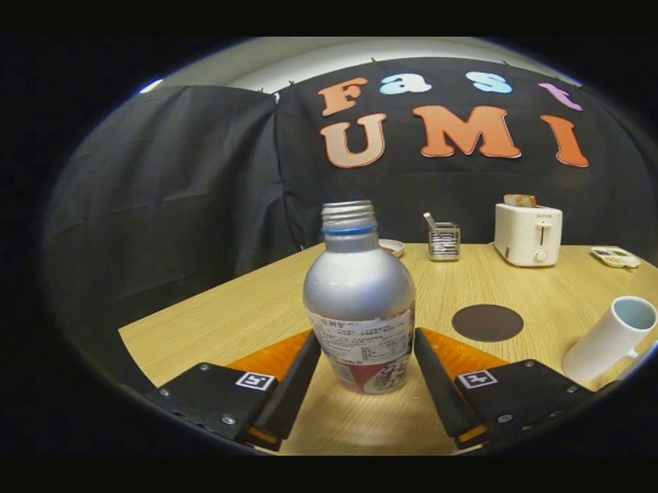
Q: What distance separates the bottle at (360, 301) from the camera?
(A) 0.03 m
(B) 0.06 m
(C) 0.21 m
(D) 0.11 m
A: (D) 0.11 m
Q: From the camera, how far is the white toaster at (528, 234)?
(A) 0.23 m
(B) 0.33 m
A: (B) 0.33 m
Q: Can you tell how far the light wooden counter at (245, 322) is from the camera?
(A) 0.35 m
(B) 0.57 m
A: (A) 0.35 m
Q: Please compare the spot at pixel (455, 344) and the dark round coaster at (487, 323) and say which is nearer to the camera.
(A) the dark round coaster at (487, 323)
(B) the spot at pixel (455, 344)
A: (B) the spot at pixel (455, 344)
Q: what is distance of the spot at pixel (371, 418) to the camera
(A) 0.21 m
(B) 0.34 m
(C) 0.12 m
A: (C) 0.12 m
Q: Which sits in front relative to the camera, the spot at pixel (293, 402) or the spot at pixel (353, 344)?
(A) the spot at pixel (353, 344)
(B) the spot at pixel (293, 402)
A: (B) the spot at pixel (293, 402)
